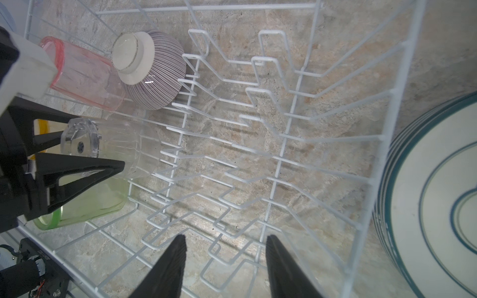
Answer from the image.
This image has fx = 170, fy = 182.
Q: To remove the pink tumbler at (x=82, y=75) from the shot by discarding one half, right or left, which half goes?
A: left
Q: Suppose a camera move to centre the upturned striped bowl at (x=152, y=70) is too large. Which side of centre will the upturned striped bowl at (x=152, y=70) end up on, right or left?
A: right
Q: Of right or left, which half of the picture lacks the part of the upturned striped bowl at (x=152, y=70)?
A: right
